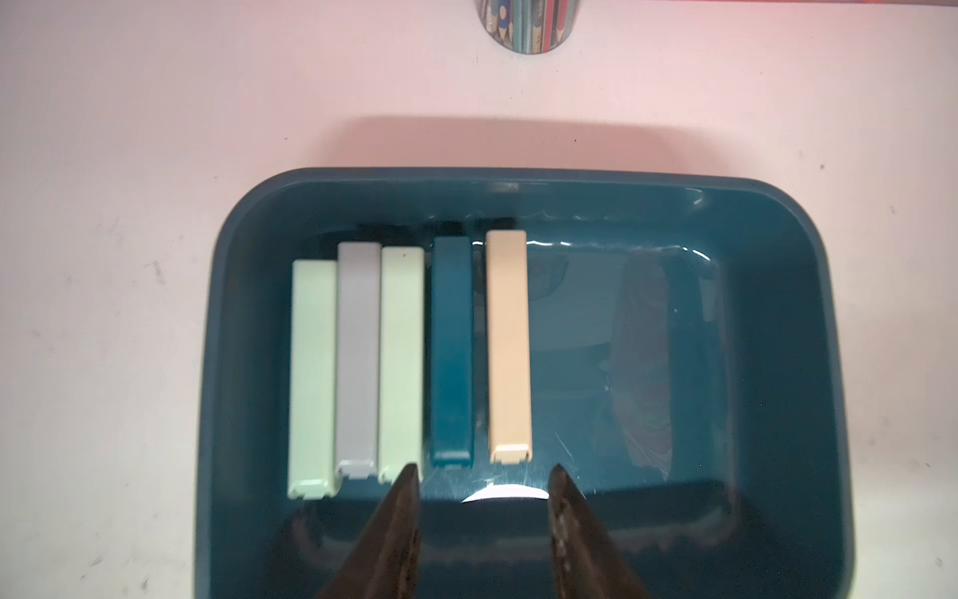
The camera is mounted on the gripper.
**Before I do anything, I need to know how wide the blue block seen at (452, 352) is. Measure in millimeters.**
Approximately 28mm.

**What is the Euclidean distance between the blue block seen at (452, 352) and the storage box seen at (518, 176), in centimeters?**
Approximately 11.1cm.

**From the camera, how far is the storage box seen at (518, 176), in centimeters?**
Approximately 19.4cm.

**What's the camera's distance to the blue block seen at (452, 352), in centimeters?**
Approximately 22.1cm.

